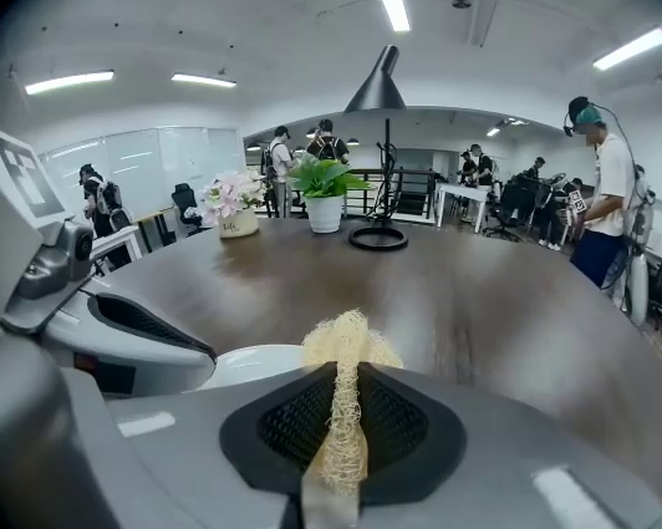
Relative to the plate at (248, 360), the surface at (472, 298) is further back by 0.07 metres.
As the crow flies, the plate at (248, 360) to the sponge at (345, 345) is 0.09 metres.
The sponge at (345, 345) appears at a camera distance of 0.11 metres.
